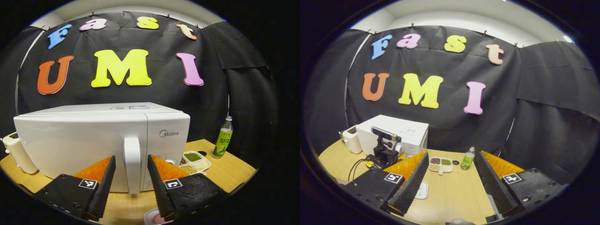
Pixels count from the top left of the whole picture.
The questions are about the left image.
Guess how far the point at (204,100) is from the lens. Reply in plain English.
The distance between the lens and the point at (204,100) is 0.616 m.

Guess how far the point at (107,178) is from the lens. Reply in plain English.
The distance between the lens and the point at (107,178) is 0.075 m.

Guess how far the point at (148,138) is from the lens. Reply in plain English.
The distance between the lens and the point at (148,138) is 0.132 m.

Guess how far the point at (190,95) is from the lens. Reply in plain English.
The distance between the lens and the point at (190,95) is 0.589 m.

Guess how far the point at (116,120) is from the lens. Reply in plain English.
The distance between the lens and the point at (116,120) is 0.121 m.

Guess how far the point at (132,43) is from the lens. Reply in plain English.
The distance between the lens and the point at (132,43) is 0.493 m.

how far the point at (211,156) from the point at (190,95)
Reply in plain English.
The vector from the point at (211,156) to the point at (190,95) has a length of 0.414 m.

